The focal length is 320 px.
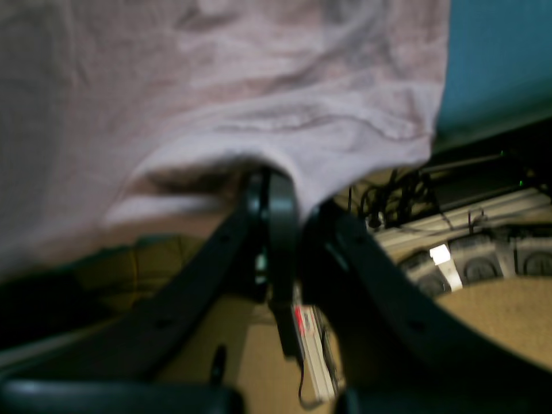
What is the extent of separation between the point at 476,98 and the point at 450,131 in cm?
2.1

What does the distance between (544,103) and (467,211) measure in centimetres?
68.5

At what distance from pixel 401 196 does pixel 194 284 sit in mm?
811

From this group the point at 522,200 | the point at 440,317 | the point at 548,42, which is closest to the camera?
the point at 440,317

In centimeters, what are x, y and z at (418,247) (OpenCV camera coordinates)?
(37.7, 10.7, 81.3)

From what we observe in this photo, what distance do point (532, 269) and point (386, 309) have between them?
2.983ft

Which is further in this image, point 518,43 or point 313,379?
point 313,379

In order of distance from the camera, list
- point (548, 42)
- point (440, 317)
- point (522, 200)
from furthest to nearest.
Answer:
point (522, 200) > point (548, 42) > point (440, 317)

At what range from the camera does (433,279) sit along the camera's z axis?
817 millimetres

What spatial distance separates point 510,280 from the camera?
788mm

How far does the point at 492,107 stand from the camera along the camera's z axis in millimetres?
165

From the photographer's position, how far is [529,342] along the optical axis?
76.6cm

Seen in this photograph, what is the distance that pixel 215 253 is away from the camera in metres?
0.079

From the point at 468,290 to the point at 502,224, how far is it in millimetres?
206

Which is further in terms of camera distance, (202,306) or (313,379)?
(313,379)

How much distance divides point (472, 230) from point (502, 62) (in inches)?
28.52

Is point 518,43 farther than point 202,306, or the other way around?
point 518,43

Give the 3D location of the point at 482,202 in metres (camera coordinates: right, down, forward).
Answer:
(0.501, -0.012, 0.736)

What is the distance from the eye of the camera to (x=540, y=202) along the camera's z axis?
690mm

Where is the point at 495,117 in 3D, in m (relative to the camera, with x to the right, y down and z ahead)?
(0.122, -0.049, 0.167)

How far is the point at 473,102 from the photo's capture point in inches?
6.66

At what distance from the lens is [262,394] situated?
106.1 centimetres

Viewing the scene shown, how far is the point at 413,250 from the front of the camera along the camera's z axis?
0.821 meters
